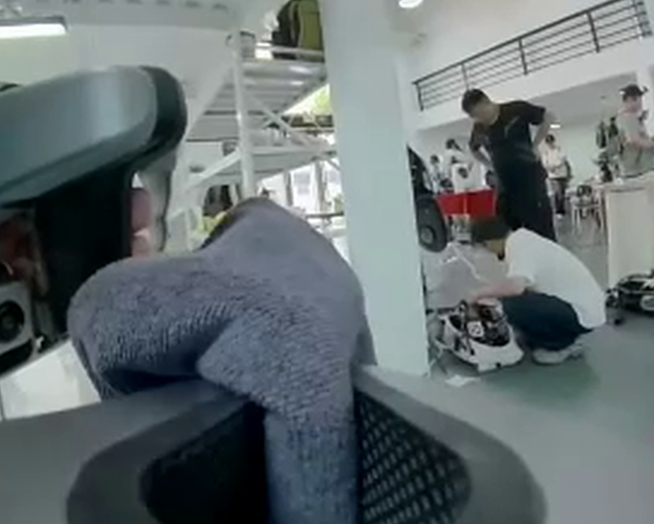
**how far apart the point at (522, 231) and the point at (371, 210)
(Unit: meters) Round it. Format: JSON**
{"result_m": 0.77}

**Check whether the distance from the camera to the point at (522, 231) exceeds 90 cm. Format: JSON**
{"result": true}

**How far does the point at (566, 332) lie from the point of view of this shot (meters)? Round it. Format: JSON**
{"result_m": 1.54}

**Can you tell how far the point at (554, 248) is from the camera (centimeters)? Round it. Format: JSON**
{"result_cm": 158}

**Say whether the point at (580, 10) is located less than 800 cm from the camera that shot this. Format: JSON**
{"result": true}

